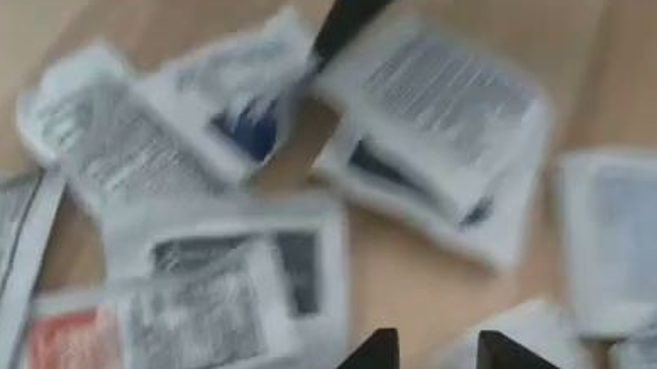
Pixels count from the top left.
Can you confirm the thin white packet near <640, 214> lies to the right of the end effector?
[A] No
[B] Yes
B

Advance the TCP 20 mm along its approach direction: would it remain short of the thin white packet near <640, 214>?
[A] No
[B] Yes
B

